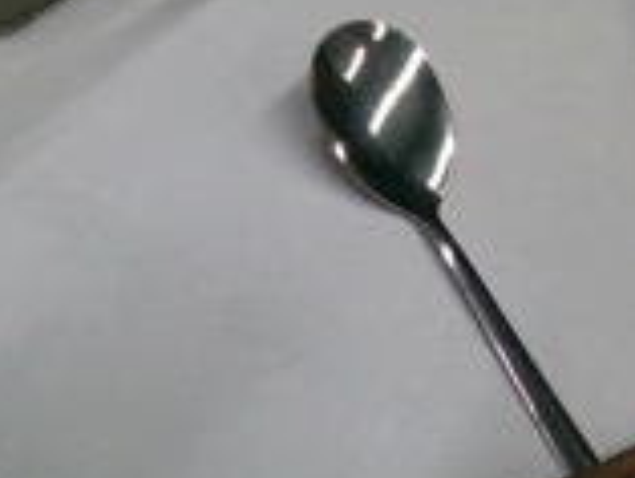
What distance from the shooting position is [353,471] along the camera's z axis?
163 millimetres

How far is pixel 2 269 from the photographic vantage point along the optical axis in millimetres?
184

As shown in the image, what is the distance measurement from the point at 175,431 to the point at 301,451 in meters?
0.024

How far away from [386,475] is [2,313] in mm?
83

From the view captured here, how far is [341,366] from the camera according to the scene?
178 millimetres

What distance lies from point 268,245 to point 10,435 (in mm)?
68

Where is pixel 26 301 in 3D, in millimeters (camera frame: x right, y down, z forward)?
(-59, 13, 179)

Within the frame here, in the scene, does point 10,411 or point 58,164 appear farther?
point 58,164

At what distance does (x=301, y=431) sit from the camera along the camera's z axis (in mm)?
167

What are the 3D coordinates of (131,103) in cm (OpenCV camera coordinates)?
(-4.7, -3.4, 22.2)

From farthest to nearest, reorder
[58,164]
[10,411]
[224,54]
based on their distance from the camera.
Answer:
[224,54], [58,164], [10,411]

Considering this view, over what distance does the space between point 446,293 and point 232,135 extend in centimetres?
6.7

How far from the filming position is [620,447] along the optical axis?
17.3cm

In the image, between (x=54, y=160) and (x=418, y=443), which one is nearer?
(x=418, y=443)

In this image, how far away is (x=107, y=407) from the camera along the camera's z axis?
0.544ft

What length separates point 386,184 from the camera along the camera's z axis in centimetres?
20.6

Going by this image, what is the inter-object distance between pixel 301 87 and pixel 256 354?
0.085 metres

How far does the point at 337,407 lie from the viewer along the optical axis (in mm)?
172

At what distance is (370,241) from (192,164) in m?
0.047

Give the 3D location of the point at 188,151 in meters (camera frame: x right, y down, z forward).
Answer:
(-0.031, -0.021, 0.213)

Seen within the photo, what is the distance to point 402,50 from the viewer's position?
0.721 feet

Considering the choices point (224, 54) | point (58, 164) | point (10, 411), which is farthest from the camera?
point (224, 54)
